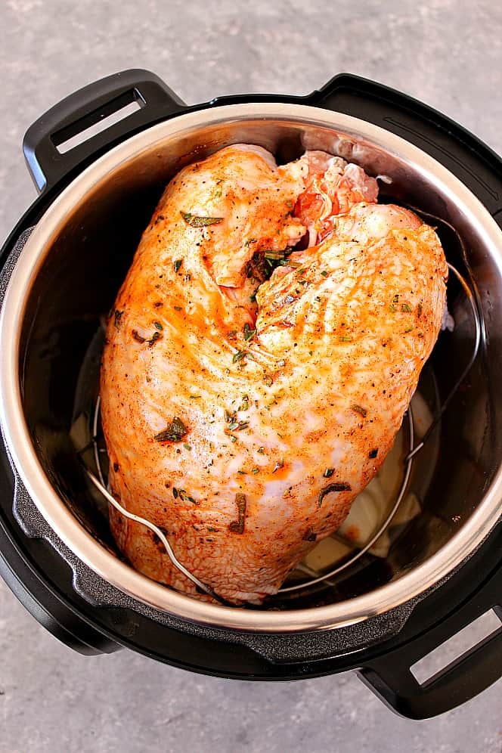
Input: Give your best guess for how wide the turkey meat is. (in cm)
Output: My estimate is 14.4 cm.
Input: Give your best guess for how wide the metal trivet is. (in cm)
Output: My estimate is 19.1 cm.
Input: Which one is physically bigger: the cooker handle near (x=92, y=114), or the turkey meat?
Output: The turkey meat wins.
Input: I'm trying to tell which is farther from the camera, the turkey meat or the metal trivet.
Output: the metal trivet
